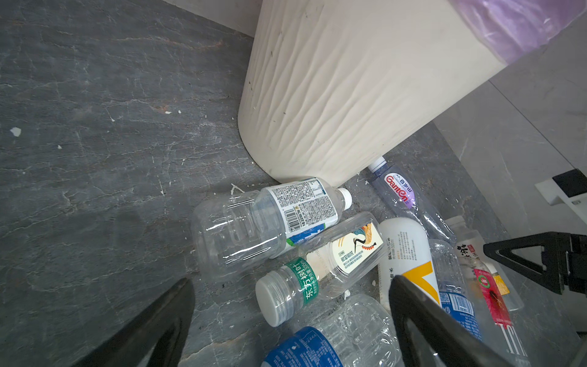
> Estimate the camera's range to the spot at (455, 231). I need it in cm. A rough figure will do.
It's 38 centimetres away.
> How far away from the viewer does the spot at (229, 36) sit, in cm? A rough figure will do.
I'd say 43 centimetres.
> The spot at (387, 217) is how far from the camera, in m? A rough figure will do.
I'd estimate 0.38 metres.
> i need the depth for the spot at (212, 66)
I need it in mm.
The spot at (212, 66) sits about 361 millimetres away.
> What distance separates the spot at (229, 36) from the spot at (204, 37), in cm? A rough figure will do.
That's roughly 6 centimetres.
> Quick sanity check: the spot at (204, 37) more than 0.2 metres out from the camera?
yes
